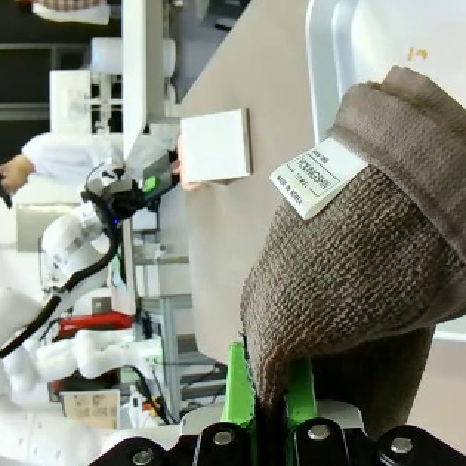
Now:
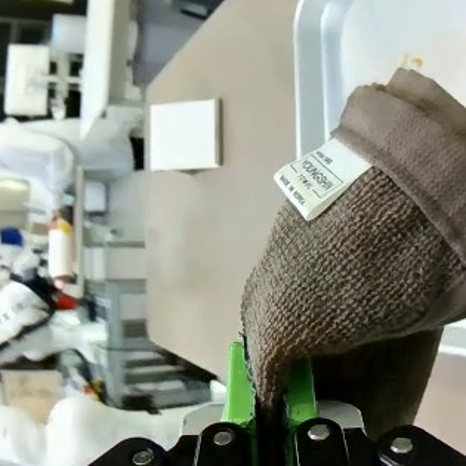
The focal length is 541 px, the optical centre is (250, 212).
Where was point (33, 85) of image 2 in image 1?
[76, 108]
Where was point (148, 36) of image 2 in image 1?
[186, 53]
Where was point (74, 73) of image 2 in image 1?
[116, 94]
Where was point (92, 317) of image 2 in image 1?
[148, 334]
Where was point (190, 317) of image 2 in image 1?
[233, 325]
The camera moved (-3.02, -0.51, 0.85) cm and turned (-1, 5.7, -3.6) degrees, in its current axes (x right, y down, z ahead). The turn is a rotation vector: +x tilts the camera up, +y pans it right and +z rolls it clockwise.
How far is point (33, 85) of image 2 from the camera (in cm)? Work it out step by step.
Match in image 1: (76, 108)
Lens distortion: too large to triangulate
Depth ≈ 517.4 cm
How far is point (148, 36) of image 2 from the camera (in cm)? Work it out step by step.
Match in image 1: (186, 53)
Lens distortion: too large to triangulate
Depth ≈ 364.2 cm
